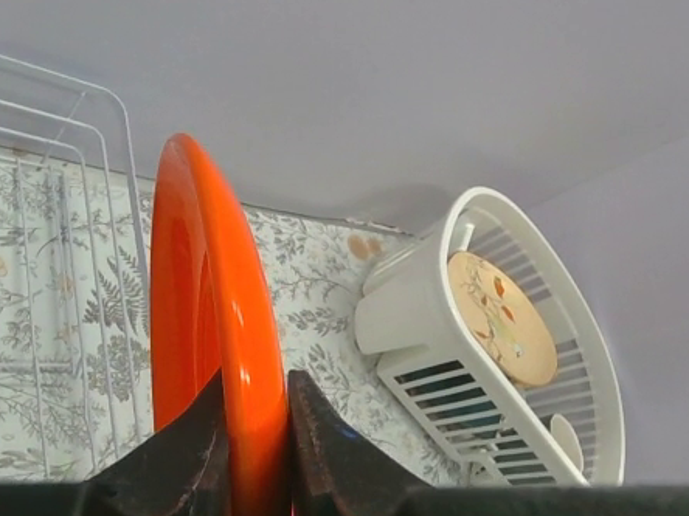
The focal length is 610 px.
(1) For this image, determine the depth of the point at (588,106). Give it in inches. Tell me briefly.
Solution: Along the camera's viewing axis, the point at (588,106) is 30.1 in out.
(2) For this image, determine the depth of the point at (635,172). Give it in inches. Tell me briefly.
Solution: Along the camera's viewing axis, the point at (635,172) is 36.7 in out.
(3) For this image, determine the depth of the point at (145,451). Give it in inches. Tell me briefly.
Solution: Along the camera's viewing axis, the point at (145,451) is 3.4 in out.
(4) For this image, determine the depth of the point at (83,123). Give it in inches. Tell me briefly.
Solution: Along the camera's viewing axis, the point at (83,123) is 20.4 in out.
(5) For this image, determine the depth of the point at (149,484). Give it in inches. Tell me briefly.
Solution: Along the camera's viewing axis, the point at (149,484) is 2.9 in out.
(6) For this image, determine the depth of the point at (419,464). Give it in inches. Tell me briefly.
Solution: Along the camera's viewing axis, the point at (419,464) is 30.0 in out.
